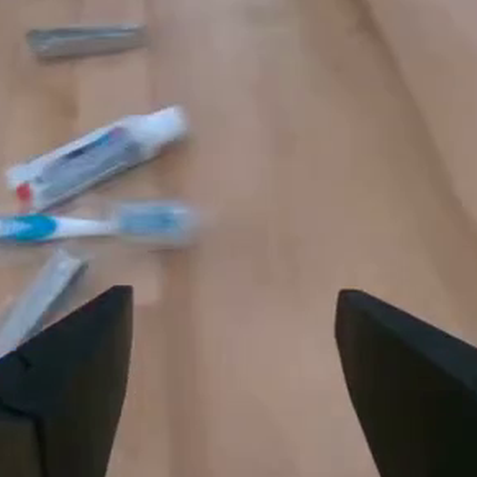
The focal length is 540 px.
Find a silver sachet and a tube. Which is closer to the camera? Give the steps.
Silver sachet: at (86, 38), depth ≈ 34.4 cm
Tube: at (99, 153), depth ≈ 27.7 cm
Comparison: 27.7 < 34.4
Closer to the camera: tube
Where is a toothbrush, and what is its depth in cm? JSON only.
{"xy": [43, 227], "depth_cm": 26.4}
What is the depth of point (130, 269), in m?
0.251
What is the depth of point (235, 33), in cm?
33.1
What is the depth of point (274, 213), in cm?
25.3
